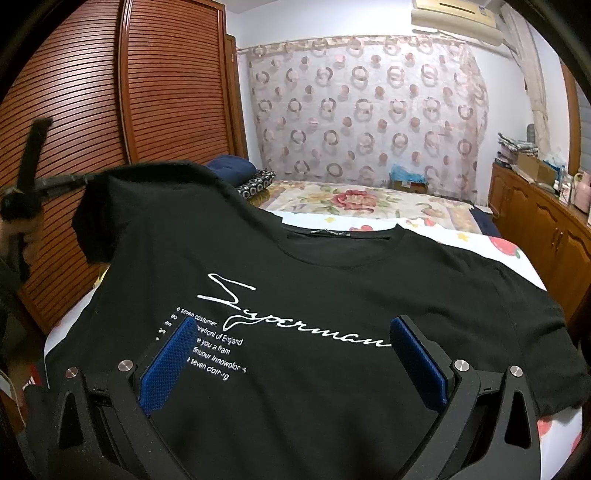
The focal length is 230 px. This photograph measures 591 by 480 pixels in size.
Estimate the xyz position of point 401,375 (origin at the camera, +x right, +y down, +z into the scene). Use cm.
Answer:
(9.0, 9.8, 15.9)

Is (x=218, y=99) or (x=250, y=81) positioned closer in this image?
(x=218, y=99)

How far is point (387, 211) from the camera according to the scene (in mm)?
1067

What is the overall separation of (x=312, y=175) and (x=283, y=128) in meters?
0.54

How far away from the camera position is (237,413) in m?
0.14

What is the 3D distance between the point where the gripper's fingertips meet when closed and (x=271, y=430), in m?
0.09

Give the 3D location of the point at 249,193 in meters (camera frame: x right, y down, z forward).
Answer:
(-0.084, -0.122, 0.447)

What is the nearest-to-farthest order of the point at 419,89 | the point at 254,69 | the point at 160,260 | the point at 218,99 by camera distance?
1. the point at 160,260
2. the point at 218,99
3. the point at 419,89
4. the point at 254,69

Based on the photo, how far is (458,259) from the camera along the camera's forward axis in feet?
0.87

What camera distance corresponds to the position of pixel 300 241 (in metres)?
0.34

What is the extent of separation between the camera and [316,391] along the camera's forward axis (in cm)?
15.8

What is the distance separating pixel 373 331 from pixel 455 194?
2.07m

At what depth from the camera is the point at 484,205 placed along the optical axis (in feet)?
5.07

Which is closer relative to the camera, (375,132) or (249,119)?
(375,132)

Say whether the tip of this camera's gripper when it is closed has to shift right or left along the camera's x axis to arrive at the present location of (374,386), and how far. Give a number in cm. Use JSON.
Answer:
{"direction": "right", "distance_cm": 6.4}

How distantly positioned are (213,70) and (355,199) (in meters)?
1.10

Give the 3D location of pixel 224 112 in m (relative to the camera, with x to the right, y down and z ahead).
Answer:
(-0.391, -0.831, 1.141)

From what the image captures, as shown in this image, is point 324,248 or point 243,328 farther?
point 324,248

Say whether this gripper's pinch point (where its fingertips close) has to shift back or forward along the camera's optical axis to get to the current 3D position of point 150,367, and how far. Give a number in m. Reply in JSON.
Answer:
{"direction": "back", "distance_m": 0.059}

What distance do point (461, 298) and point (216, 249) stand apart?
31.4 cm

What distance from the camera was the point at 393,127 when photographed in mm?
1624

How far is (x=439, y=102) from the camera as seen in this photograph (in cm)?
131.6

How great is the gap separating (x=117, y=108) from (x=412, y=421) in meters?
1.08

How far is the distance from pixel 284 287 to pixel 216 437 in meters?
0.17

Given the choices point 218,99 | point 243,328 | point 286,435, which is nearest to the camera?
point 286,435

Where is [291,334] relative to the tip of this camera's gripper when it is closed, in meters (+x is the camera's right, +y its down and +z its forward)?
(-0.001, 0.037, 0.080)

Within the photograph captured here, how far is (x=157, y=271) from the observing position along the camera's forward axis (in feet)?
0.86
